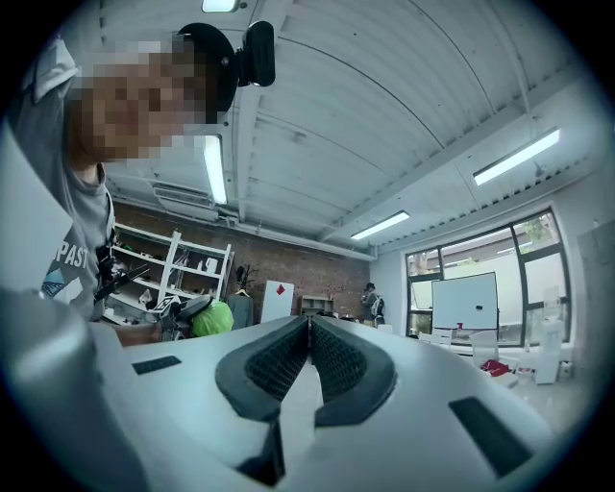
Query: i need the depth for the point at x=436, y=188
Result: 162.3 centimeters or so.
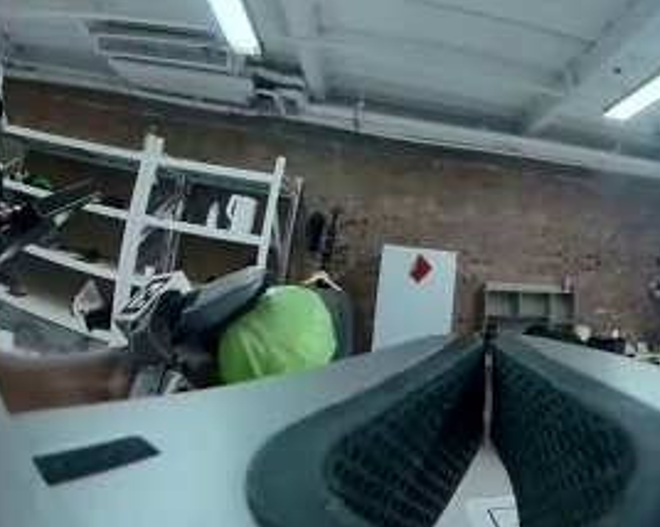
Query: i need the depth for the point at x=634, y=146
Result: 284.3 centimeters or so.
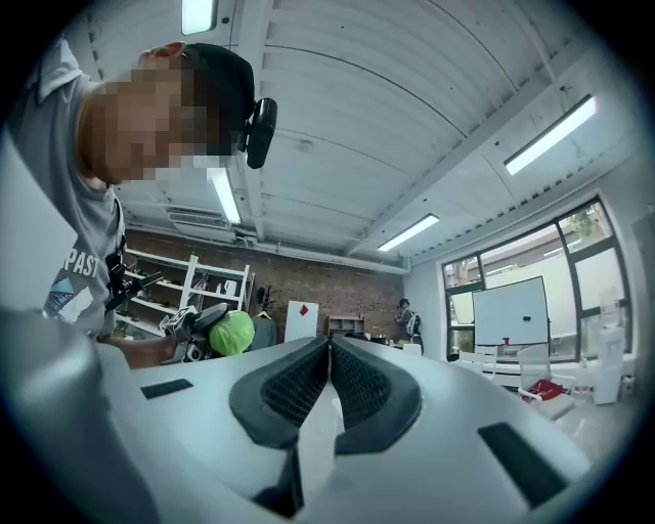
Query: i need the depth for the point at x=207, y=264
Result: 275.4 centimeters or so.
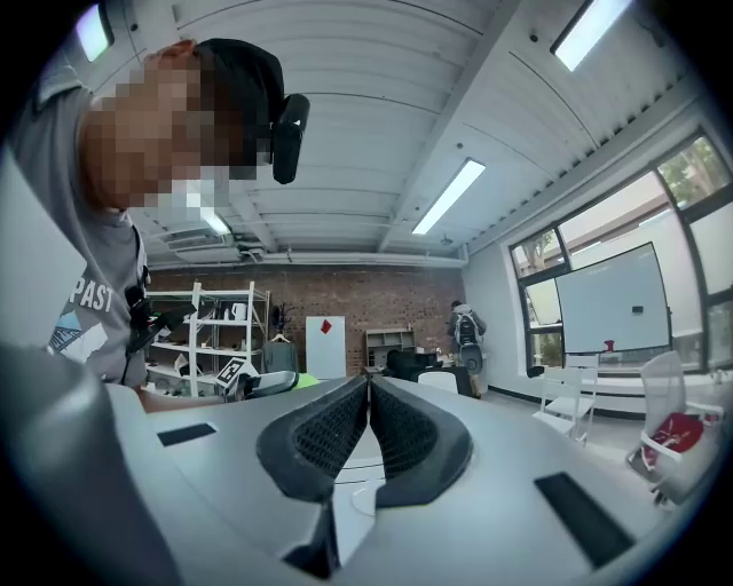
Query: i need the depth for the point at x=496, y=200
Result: 188.2 centimeters or so.
